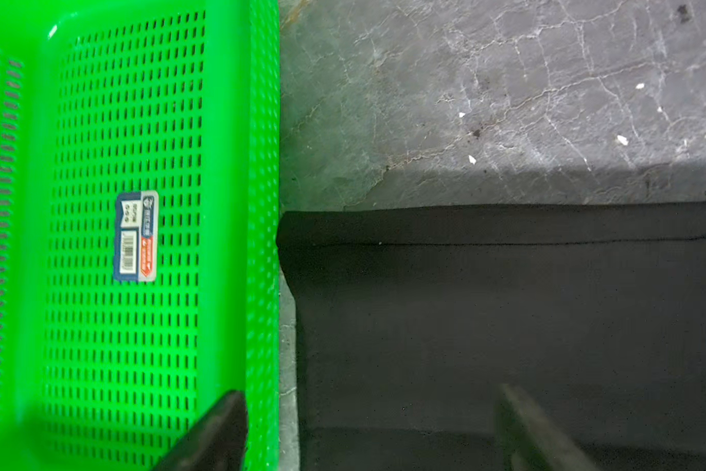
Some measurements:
lateral/vertical alignment correction for the bright green basket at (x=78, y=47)
Answer in centimetres. Roughly is fine. Don't use digits. -> Twenty-two centimetres to the left, eight centimetres up
Robot, how far forward along the approach axis is the bright green basket from your fingertips (centimetres)? Roughly is fine. Don't use digits. -> Twenty-two centimetres
